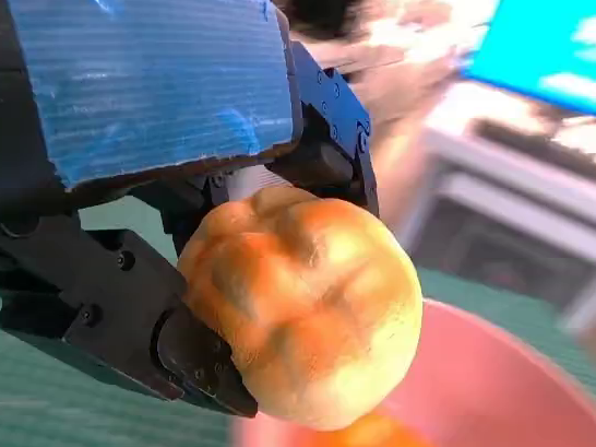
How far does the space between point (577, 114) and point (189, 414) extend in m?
1.138

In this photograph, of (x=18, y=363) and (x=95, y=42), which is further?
(x=18, y=363)

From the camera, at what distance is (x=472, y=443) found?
256mm

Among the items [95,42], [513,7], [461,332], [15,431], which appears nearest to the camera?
[95,42]

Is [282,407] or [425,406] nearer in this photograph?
[282,407]

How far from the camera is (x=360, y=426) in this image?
0.684ft

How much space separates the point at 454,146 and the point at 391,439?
0.830 metres

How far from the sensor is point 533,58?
39.18 inches

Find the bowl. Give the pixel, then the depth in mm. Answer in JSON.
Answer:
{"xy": [497, 397], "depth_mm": 255}

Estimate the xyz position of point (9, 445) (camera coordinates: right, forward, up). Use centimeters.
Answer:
(-14.4, 21.0, -11.0)

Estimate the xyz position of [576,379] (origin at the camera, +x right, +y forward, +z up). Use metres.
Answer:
(0.256, 0.388, -0.143)

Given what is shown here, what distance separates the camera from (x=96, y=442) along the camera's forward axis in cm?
22.4

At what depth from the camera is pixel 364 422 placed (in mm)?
210

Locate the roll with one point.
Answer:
[305,304]

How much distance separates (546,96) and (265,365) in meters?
1.146

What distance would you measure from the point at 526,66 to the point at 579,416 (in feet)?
3.249

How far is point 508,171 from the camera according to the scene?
0.925 m

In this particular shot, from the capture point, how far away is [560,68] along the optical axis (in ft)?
3.225

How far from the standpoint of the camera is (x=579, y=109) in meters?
1.012
